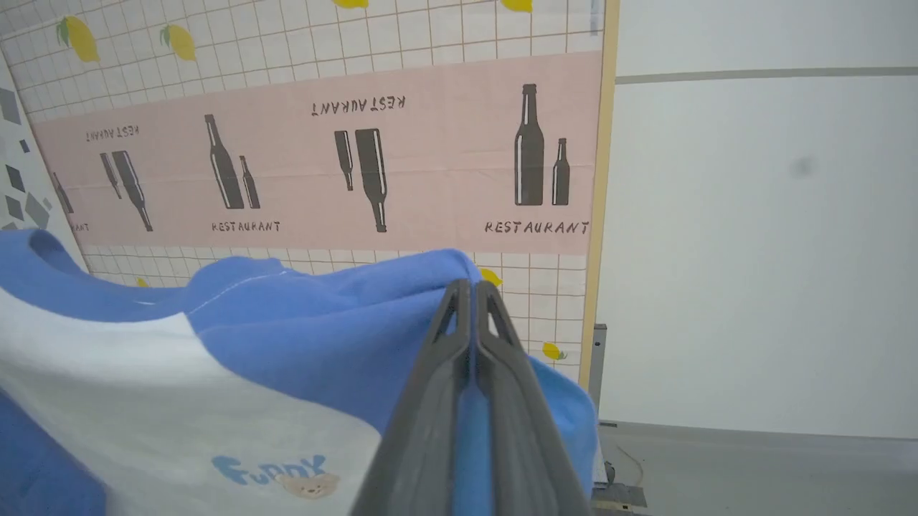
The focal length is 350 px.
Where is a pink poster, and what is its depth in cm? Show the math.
Location: (425, 158)
Opposite edges: (317, 79), (317, 247)
Span in pixels = 247 - 79 = 168 px
Actual span: about 31.4 cm
Depth = focal length * actual span / span in pixels = 350 * 31.4 / 168 = 65.4 cm
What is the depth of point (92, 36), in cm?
66.1
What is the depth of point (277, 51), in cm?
60.6
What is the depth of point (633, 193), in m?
0.726
